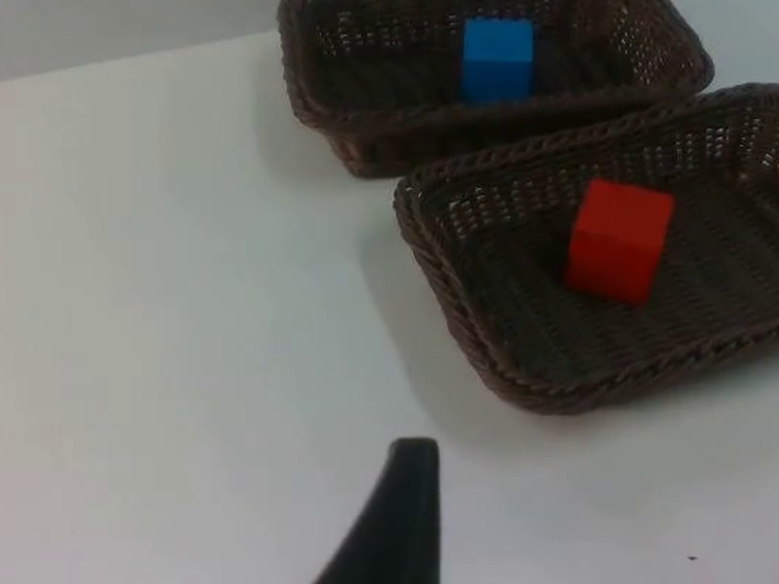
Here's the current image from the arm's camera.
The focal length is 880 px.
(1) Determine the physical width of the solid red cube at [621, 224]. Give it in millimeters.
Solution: Approximately 50 mm
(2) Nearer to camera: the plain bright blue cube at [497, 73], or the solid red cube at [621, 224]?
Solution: The solid red cube
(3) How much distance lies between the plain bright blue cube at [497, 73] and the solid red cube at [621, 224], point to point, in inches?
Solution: Approximately 6.8 in
